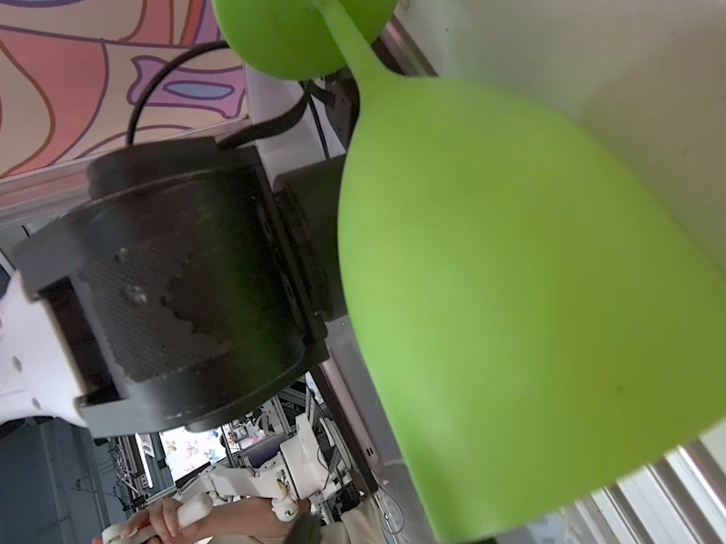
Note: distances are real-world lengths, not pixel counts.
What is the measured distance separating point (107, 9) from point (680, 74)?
17.07 inches

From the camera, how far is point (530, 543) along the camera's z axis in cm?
23.5

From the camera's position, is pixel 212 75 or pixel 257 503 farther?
pixel 257 503

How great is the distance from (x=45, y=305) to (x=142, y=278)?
0.173ft

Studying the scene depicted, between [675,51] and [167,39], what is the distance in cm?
43.7

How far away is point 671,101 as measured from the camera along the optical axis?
100 millimetres

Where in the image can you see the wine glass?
(525, 300)

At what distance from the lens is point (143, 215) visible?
0.131 metres

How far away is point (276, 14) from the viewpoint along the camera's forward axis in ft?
0.477

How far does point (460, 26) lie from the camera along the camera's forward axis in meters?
0.158

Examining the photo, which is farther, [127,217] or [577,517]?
[577,517]

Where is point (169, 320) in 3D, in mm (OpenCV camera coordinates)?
(-55, 13, 130)

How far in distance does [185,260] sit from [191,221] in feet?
0.036

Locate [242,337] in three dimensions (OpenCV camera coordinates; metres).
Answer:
(-0.037, 0.019, 0.137)

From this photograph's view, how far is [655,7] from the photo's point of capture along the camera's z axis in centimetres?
9.7

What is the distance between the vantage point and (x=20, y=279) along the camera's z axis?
16.2cm

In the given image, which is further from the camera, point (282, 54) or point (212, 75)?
point (212, 75)

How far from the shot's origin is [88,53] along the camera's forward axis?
40.2cm
